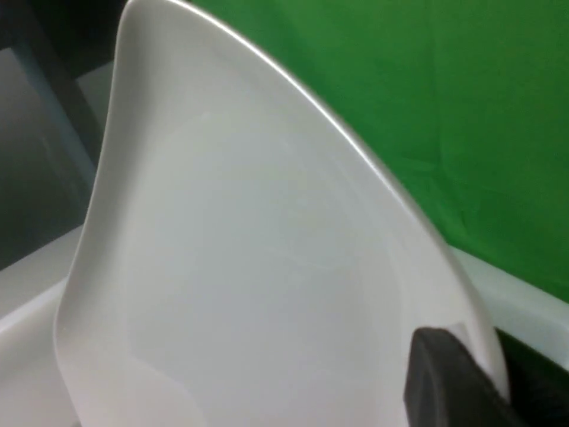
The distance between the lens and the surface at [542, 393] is 0.082 m.
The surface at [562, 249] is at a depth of 0.376 m.
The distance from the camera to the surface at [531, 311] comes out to 0.384 m.
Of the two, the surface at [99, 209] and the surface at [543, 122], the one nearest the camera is the surface at [99, 209].
